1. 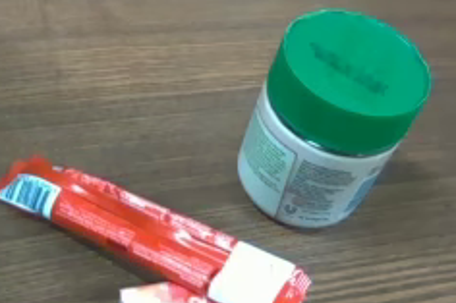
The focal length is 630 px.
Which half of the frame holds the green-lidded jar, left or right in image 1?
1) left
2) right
2)

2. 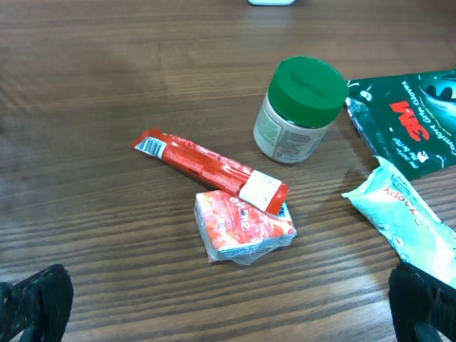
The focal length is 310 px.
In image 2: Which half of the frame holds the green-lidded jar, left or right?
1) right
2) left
1)

